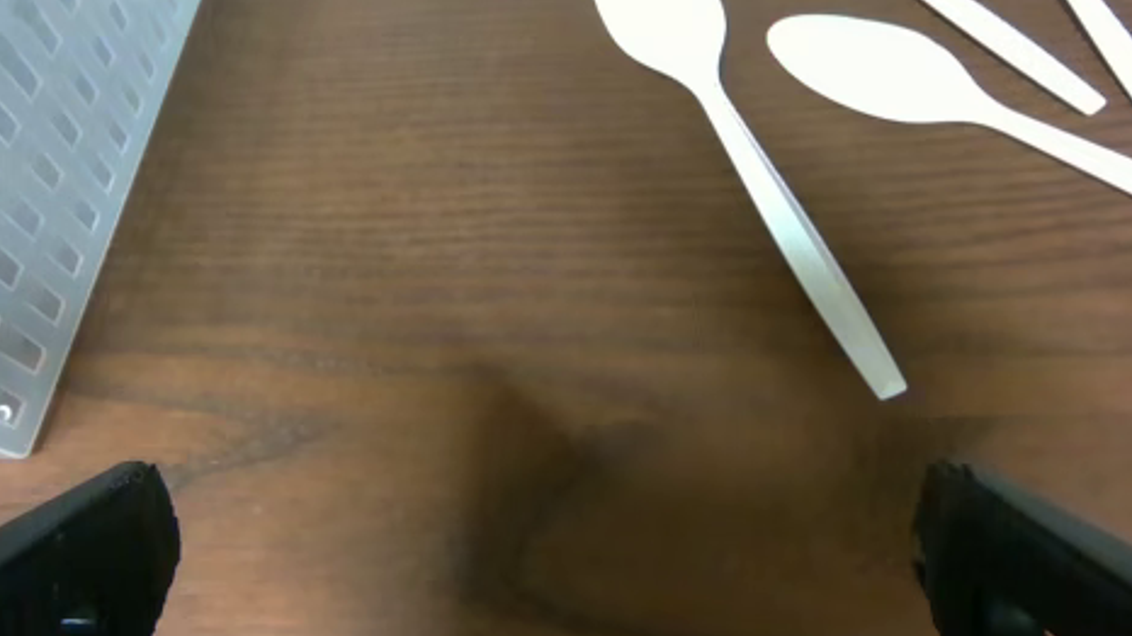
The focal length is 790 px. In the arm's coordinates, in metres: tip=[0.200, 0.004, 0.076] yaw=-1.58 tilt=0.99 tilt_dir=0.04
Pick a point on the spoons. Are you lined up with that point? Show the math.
Spoons: pixel (717, 93)
Going straight down, the gripper lands at: (557, 615)
Gap right in the image ≈ 0.050 m
Gap up in the image ≈ 0.142 m
Image right, in the arm's axes = (cos(yaw), sin(yaw)) = (cos(-1.58), sin(-1.58)) = (-0.009, -1.000)
Image up, in the arm's axes = (-sin(yaw), cos(yaw)) = (1.000, -0.009)
Move = gap right × image right + gap up × image up = 0.050 × (-0.009, -1.000) + 0.142 × (1.000, -0.009) = (0.142, -0.051) m
New position = tip + move = (0.200, 0.004) + (0.142, -0.051) = (0.342, -0.047) m
Length of the move = √(0.142² + (-0.051)²) = 0.151 m
Lined up (within 0.02 m)? 0.151 ≥ 0.02, so no
